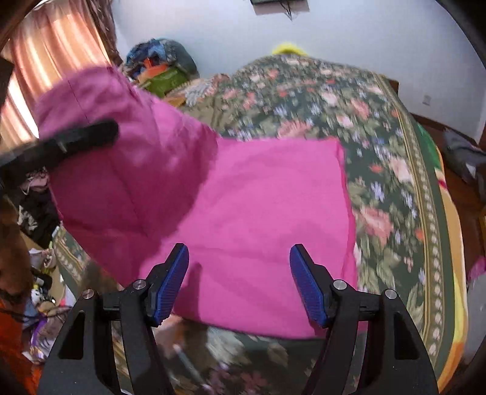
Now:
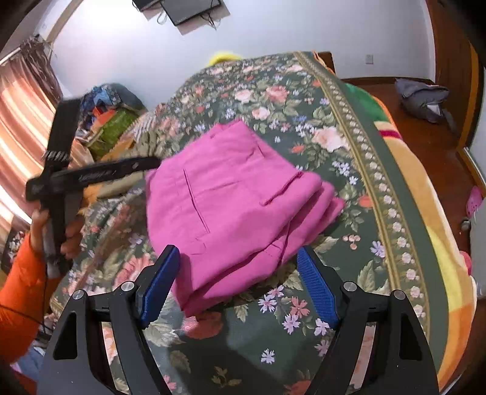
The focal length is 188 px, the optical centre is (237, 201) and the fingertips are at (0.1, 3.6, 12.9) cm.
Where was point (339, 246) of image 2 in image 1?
[401, 265]
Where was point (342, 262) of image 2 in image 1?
[401, 280]
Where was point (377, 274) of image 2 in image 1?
[418, 296]
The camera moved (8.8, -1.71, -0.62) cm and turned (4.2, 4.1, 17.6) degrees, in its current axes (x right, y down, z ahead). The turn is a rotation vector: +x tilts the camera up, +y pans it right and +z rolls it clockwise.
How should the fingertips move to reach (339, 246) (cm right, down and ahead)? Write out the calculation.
Match in image 1: (401, 265)
Lens distortion: too large to triangulate
Estimated depth: about 15.2 cm
Right of the camera: about 9.4 cm
Down from the camera: about 4.1 cm
Offset = (right, down, depth) - fingertips = (9.4, 4.1, 15.2) - (0.1, 3.6, 12.9) = (9.3, 0.5, 2.3) cm
Between the fingers? no
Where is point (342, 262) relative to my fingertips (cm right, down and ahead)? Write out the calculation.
Match in image 1: (401, 280)
Lens distortion: too large to triangulate
Estimated depth: about 14.0 cm
Right of the camera: about 9.2 cm
Down from the camera: about 5.4 cm
Offset = (right, down, depth) - fingertips = (9.2, 5.4, 14.0) - (0.1, 3.6, 12.9) = (9.1, 1.8, 1.1) cm
Between the fingers? no
